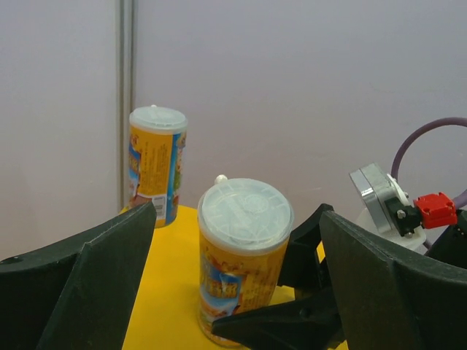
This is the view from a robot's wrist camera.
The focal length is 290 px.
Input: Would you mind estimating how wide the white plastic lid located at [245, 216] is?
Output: 0.065 meters.
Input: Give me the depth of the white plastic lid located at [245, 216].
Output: 0.188 meters.
